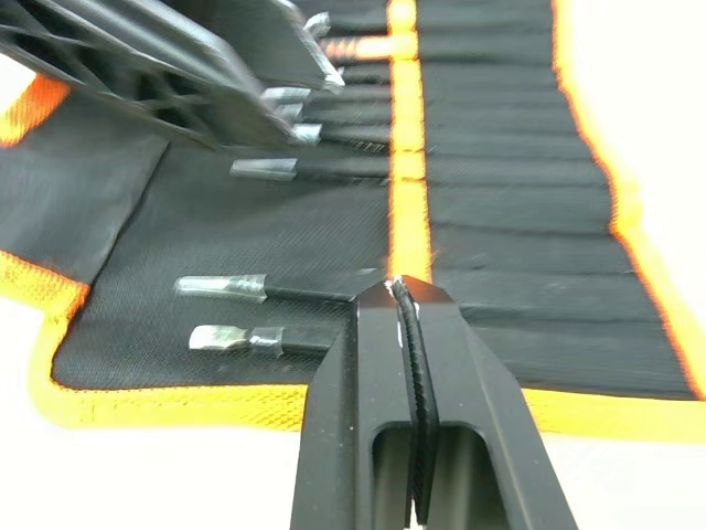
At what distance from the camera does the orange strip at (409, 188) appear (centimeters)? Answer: roughly 13.7cm
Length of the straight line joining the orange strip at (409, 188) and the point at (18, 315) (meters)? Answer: roughly 0.118m
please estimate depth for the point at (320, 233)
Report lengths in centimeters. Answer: roughly 13.0cm
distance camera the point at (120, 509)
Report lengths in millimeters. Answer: roughly 88mm
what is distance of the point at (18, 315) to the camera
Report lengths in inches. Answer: roughly 4.6in
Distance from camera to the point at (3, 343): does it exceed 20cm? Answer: no
